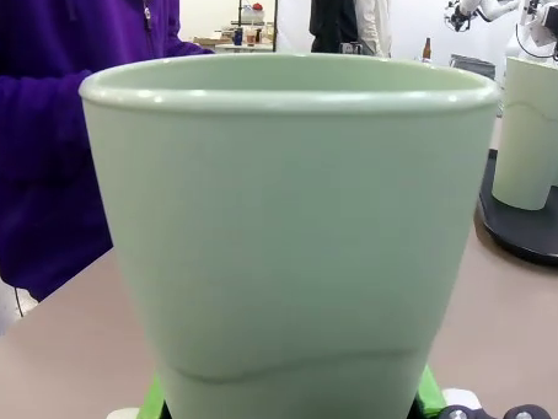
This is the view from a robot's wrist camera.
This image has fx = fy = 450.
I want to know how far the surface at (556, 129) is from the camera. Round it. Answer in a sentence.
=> The depth is 39cm.
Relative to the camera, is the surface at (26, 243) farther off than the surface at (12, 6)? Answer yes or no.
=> yes
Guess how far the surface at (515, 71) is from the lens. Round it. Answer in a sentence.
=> I'd estimate 40cm.
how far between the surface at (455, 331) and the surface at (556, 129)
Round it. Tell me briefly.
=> Around 28cm.
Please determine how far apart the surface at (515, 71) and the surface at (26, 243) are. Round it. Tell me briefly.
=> About 62cm.
